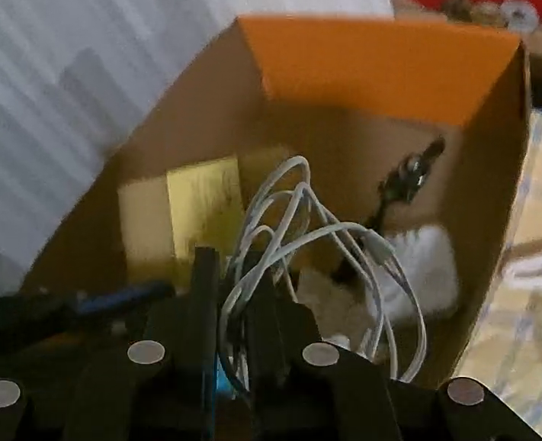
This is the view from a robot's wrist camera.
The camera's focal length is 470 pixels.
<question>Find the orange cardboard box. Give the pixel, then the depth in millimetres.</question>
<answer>column 498, row 167, 302 mm</answer>
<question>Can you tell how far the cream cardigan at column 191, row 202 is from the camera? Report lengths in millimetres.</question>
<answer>Not in view</answer>
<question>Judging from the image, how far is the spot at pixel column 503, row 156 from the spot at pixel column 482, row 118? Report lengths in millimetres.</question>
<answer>31 mm</answer>
